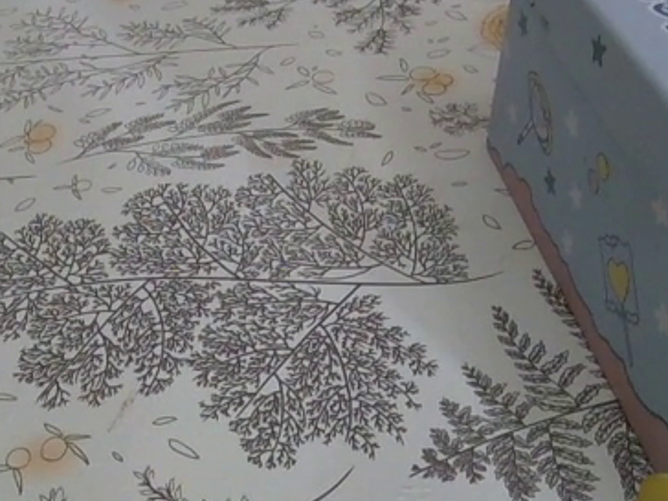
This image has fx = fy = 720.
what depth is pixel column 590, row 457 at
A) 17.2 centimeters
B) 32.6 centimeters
A) 17.2 centimeters
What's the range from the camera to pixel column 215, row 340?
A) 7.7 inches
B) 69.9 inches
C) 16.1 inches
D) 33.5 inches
A) 7.7 inches
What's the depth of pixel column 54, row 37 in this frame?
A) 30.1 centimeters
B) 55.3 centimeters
A) 30.1 centimeters
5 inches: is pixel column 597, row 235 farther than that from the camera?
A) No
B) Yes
B) Yes
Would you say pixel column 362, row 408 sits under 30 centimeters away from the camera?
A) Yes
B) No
A) Yes
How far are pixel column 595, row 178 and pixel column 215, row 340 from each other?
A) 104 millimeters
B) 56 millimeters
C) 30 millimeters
A) 104 millimeters
